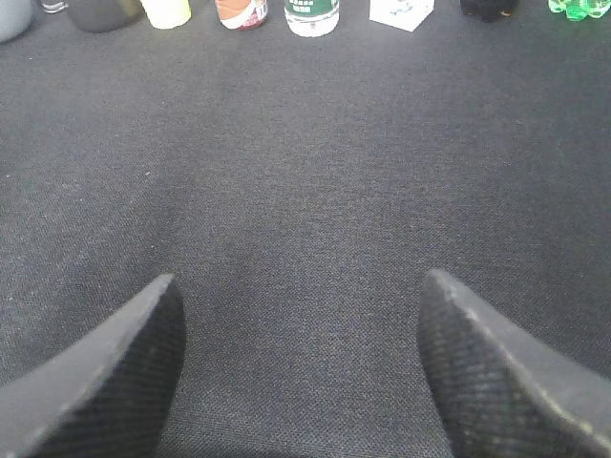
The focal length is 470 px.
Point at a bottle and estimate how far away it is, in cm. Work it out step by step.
Position in the image: (310, 18)
Endpoints: (286, 18), (338, 18)
Size in the image = 338 - 286 = 52 px
Actual size: about 5.4 cm
Distance from the camera = focal length * actual size / size in the image = 470 * 5.4 / 52 = 48.8 cm
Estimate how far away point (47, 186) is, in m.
0.385
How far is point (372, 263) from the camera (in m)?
0.319
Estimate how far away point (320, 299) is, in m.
0.306
